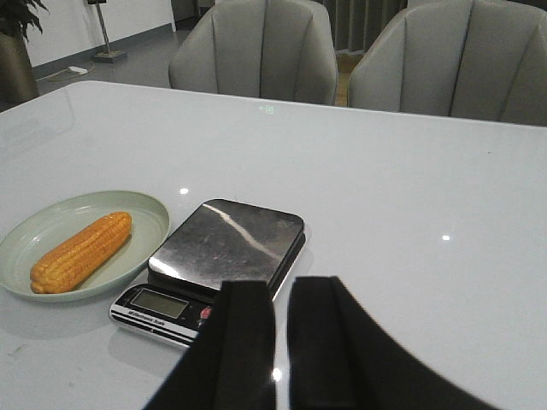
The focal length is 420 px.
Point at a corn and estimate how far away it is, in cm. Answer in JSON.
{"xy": [69, 264], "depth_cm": 44.4}
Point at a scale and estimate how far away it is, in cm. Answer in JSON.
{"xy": [228, 241], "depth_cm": 46.5}
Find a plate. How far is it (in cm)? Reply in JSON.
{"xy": [37, 235], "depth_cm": 53.6}
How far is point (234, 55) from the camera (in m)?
1.249
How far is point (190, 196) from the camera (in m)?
0.623
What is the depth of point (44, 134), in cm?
83.8
